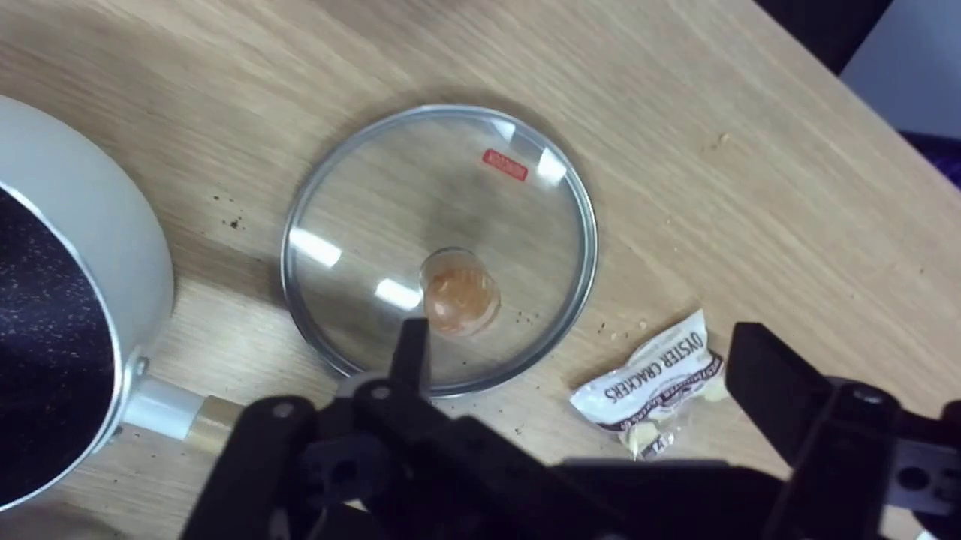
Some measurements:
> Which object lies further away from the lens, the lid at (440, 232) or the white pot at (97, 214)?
lid
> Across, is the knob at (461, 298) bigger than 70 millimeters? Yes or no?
no
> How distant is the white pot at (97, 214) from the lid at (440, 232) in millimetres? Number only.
153
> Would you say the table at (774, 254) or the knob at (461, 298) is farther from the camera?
table
